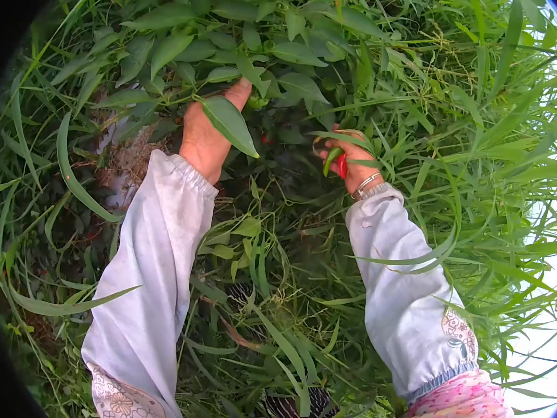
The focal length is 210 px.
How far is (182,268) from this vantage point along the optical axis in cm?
17.1

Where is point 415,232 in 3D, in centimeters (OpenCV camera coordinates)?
(18.4, 3.2, 24.3)

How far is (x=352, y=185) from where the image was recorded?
1.075 ft

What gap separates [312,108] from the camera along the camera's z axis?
28.9 cm

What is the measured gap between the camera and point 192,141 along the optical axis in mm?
181

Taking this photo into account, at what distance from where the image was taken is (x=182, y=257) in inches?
6.59

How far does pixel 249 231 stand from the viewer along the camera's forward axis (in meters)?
0.351

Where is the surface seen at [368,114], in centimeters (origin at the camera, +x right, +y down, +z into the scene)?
(17.8, -19.4, 37.6)

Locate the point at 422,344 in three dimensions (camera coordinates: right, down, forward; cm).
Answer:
(13.6, 13.4, 14.0)

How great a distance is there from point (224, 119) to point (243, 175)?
31.4 centimetres

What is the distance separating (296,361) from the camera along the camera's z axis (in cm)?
18.3

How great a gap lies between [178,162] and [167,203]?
42mm

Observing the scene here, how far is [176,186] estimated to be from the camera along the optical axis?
164mm

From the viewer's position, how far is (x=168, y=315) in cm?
14.6
